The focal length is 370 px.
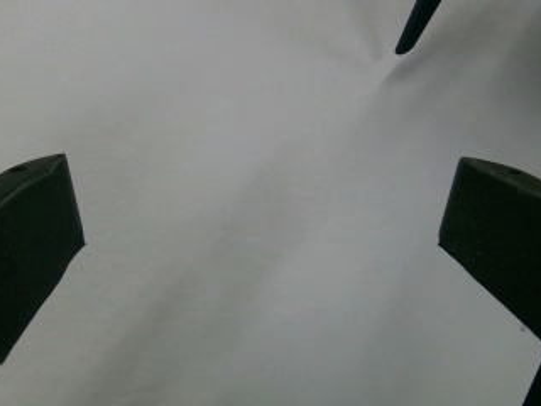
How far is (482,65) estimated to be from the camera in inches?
9.77

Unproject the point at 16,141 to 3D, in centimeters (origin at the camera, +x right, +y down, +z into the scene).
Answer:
(-12.6, -3.1, 17.1)

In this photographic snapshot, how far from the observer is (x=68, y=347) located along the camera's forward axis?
5.57 inches

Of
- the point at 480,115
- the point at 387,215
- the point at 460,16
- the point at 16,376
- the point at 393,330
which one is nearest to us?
the point at 16,376

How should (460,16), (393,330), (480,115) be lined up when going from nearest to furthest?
(393,330) < (480,115) < (460,16)

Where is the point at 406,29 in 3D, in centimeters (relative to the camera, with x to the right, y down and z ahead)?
(7.3, -9.4, 20.4)

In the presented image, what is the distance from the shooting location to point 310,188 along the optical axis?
0.622 ft

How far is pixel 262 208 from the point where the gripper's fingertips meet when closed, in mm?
73

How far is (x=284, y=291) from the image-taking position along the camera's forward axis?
0.547ft

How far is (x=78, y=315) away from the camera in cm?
14.7

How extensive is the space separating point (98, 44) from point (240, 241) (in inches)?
5.57

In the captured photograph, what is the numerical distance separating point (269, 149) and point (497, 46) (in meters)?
0.183

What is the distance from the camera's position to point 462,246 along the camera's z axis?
0.246 ft

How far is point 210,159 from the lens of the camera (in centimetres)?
18.6

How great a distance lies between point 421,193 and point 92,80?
18.8 cm

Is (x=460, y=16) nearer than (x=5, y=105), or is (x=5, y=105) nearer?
(x=5, y=105)

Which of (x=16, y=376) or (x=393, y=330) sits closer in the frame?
(x=16, y=376)

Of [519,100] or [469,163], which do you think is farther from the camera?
[519,100]

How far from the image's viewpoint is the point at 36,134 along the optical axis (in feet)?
0.573

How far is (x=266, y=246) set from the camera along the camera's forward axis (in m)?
0.173

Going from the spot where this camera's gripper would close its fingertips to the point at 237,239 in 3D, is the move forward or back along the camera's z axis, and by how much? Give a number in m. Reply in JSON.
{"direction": "forward", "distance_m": 0.065}

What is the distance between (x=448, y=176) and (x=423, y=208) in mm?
27

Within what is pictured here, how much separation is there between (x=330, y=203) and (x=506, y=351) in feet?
0.335

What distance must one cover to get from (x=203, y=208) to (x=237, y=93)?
72 mm

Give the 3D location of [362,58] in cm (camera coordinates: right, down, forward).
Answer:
(5.7, -9.0, 23.2)

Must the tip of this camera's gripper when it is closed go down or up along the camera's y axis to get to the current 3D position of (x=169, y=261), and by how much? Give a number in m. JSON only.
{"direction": "down", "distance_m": 0.031}

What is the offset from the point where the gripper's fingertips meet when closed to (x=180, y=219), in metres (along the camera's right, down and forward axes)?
(-0.039, 0.012, 0.063)
